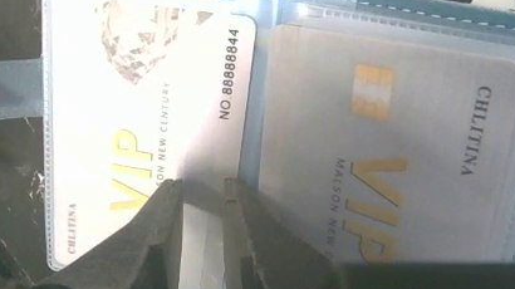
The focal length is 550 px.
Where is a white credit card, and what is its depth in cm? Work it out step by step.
Position in the image: (391, 113)
Endpoints: (264, 135), (509, 170)
Apparent size = sqrt((509 - 264)^2 + (170 - 135)^2) = 247 px
Actual size: about 5.3 cm
Distance = focal length * actual size / apparent size = 550 * 5.3 / 247 = 11.8 cm
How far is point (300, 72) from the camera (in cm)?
12.3
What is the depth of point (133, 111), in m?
0.155
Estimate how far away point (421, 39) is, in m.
0.105
